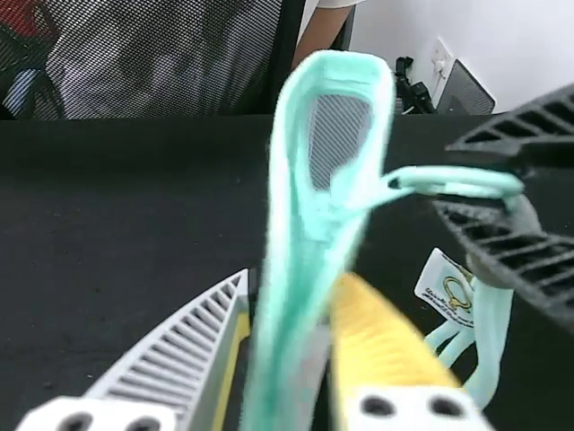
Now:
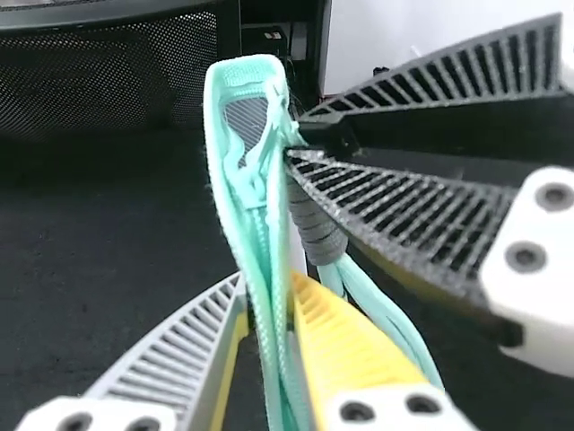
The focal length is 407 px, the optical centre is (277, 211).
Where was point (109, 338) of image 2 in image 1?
[122, 322]
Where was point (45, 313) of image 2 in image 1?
[58, 292]
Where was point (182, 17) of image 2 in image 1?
out of view
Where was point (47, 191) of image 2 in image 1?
[64, 167]
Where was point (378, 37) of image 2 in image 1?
[404, 25]
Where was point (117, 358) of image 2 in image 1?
[129, 343]
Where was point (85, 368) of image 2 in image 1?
[97, 350]
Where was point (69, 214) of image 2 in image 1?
[86, 192]
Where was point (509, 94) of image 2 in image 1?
out of view
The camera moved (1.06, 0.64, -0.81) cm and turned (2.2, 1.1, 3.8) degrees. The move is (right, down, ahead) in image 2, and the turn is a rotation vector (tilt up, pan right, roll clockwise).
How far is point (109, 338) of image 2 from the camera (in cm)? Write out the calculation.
In image 1: (122, 322)
Lens distortion: small
Corrected for the turn = (122, 322) rotated by (-2.2, -1.1, -3.8) degrees = (119, 350)
Disparity in y = 350 - 338 = 12 px
Pixels from centre = 350 - 211 = 139 px
Depth = (focal length × move down - pixels from centre × move ahead) / disparity = (407 × 0.64 - 139 × (-0.81)) / 12 = (260.48 - (-112.59)) / 12 = 373.07 / 12 = 31.1 cm
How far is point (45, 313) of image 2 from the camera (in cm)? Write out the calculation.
In image 1: (58, 292)
Lens distortion: small
Corrected for the turn = (58, 292) rotated by (-2.2, -1.1, -3.8) degrees = (52, 324)
Disparity in y = 324 - 313 = 11 px
Pixels from centre = 324 - 211 = 113 px
Depth = (focal length × move down - pixels from centre × move ahead) / disparity = (407 × 0.64 - 113 × (-0.81)) / 11 = (260.48 - (-91.53)) / 11 = 352.01 / 11 = 32.0 cm
